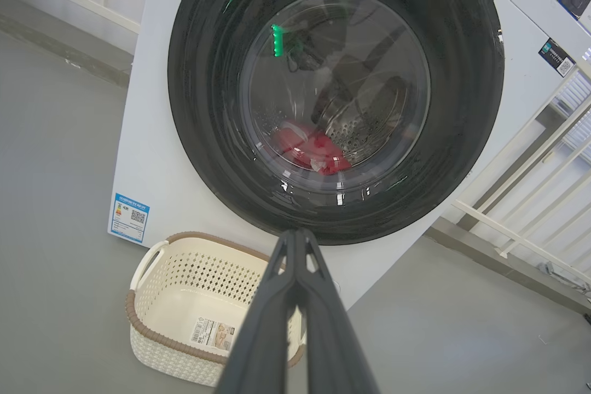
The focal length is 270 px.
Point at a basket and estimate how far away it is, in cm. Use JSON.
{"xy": [191, 294], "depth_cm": 53.0}
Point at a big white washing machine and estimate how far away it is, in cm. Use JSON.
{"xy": [378, 103], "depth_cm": 43.3}
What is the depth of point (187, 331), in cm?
46.8
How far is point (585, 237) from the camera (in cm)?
119.4
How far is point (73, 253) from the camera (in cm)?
48.1
